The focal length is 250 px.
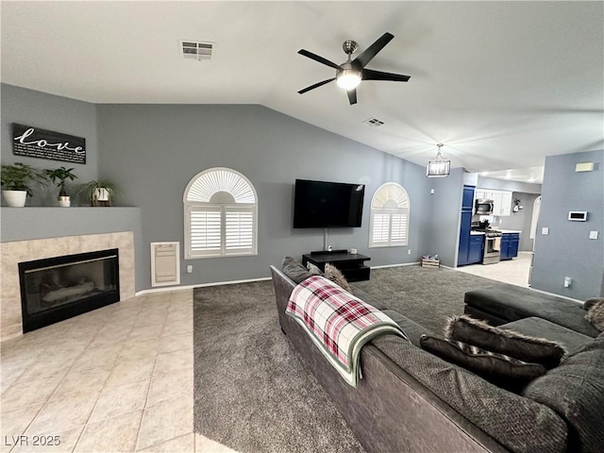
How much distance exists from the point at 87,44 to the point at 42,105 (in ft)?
5.20

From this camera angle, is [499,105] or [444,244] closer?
[499,105]

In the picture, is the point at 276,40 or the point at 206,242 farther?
the point at 206,242

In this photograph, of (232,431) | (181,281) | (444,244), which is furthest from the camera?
(444,244)

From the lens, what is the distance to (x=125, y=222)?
12.7ft

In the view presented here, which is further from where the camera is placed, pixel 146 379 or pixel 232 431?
pixel 146 379

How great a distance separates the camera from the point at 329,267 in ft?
8.30

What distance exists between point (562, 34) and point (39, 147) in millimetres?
5707

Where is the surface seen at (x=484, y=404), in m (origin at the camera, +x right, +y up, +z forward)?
(0.64, -0.62, 0.89)

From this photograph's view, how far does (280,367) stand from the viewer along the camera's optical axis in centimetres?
238

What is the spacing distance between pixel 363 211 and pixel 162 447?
5315mm

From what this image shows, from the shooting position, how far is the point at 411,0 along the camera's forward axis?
2.06 meters

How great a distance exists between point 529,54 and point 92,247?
17.9ft

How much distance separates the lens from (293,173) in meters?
5.18

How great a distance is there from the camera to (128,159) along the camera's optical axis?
13.1 feet

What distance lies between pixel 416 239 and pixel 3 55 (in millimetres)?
7672

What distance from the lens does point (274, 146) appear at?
16.3 ft

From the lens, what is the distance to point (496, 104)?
330 centimetres

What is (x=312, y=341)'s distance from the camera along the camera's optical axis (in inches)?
74.7

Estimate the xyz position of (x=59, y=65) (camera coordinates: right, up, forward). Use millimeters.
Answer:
(-2613, 1737, 2748)

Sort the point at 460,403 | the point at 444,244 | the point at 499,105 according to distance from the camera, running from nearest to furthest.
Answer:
the point at 460,403 → the point at 499,105 → the point at 444,244

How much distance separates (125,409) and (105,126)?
386cm

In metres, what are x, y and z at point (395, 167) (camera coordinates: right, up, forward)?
(2.34, 1.47, 6.34)
